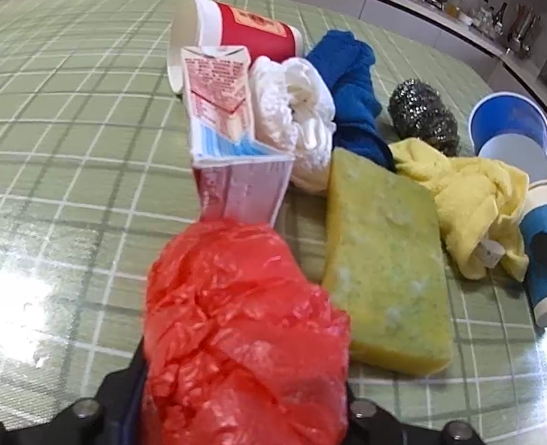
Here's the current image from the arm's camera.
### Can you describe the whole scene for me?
A crumpled red plastic bag is in the foreground, between the dark parts of a gripper. Behind it on a green checked surface are a carton, paper cups, a yellow sponge, a metal scourer, and white, blue and yellow bunched-up items. A kitchen counter is visible in the background at the top right.

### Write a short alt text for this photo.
A crumpled red bag sits in front of cleaning items, cups and a carton on a green checked surface.

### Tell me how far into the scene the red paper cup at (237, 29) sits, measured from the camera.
18.1 cm

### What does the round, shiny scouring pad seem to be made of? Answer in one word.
Metal

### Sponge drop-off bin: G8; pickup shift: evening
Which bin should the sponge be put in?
The sponge should go in bin G8.

